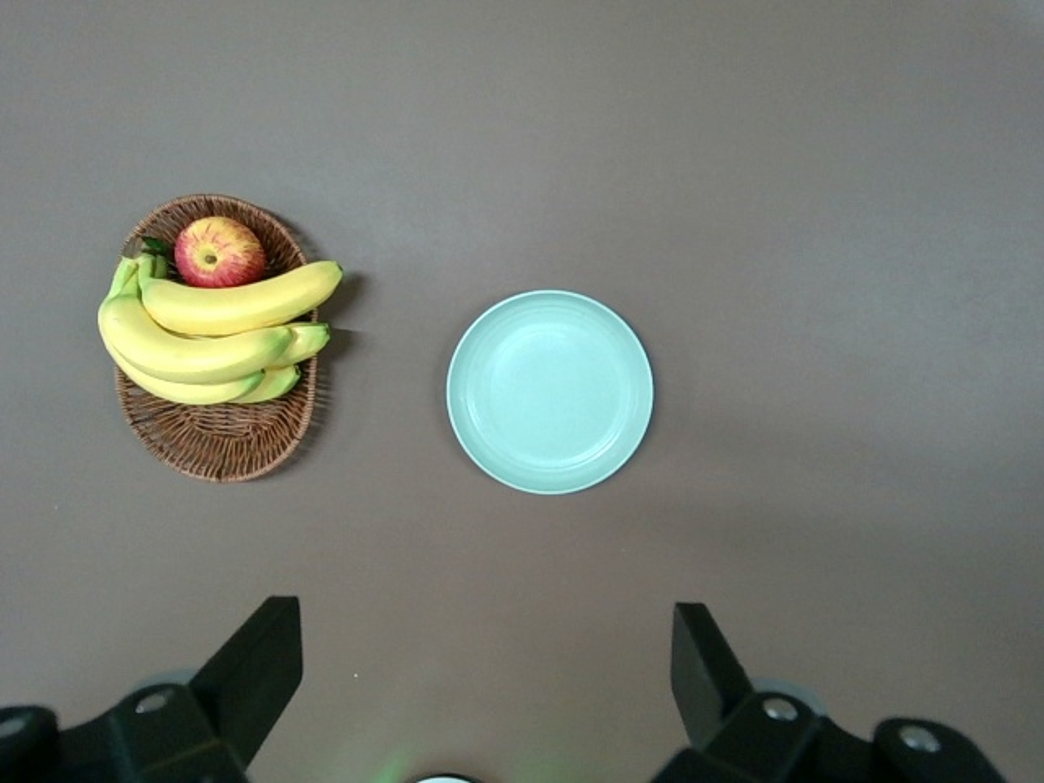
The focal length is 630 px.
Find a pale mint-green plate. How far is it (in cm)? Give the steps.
Location: (548, 384)
Edges: (447, 392), (651, 392)
Apparent size = 651 - 447 = 204 px
True size ≈ 19.7 cm
Distance from the camera = focal length * true size / apparent size = 630 * 19.7 / 204 = 60.8 cm
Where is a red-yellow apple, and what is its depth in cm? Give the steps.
Location: (219, 253)
Edges: (220, 217), (220, 286)
Apparent size = 286 - 217 = 69 px
True size ≈ 6.1 cm
Distance from the camera = focal length * true size / apparent size = 630 * 6.1 / 69 = 55.7 cm
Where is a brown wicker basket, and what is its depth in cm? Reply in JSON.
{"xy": [225, 441], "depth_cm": 65.3}
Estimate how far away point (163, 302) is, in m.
0.55
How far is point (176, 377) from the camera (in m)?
0.55
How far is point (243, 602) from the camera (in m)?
0.69
